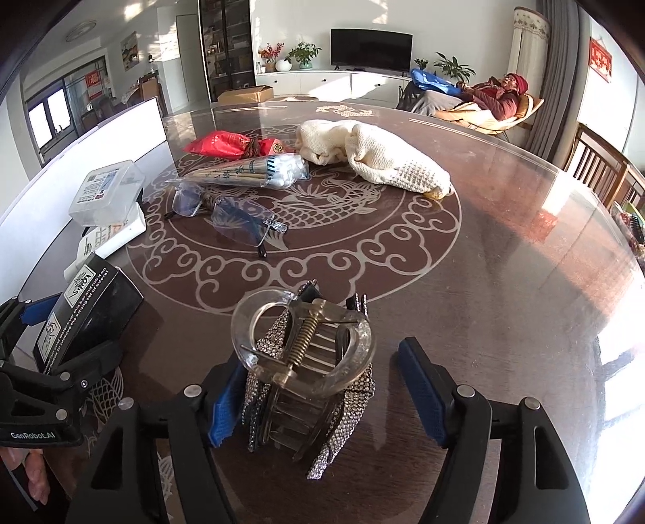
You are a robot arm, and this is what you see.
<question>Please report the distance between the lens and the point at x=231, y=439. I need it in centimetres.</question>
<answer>That's 9.7 cm.</answer>
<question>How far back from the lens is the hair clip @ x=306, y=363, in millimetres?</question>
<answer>The camera is 90 mm from the hair clip @ x=306, y=363.</answer>
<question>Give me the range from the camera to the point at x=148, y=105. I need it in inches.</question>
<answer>Around 11.4 in.</answer>
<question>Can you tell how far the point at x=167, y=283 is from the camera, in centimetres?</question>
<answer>The point at x=167, y=283 sits about 15.4 cm away.</answer>
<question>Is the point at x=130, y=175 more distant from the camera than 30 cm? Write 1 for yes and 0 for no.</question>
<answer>0</answer>
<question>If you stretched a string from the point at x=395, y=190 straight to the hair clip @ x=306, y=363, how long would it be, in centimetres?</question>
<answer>About 18.9 cm apart.</answer>
